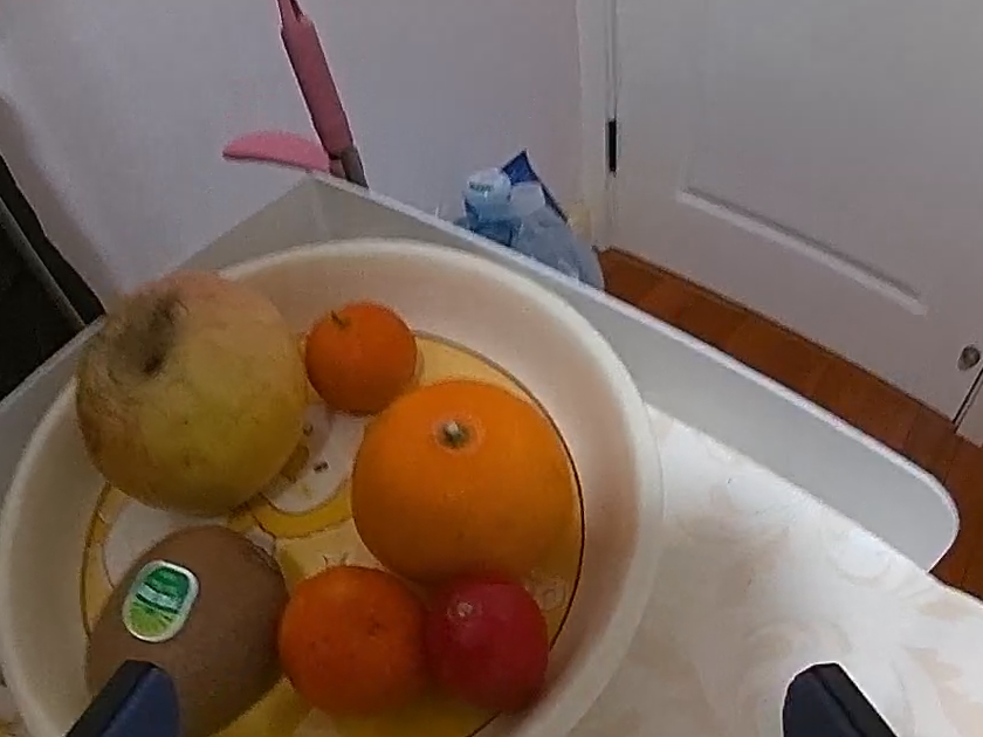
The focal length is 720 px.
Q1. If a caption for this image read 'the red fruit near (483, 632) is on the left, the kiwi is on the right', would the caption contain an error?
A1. yes

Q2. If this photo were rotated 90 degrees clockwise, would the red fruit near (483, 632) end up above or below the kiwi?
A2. below

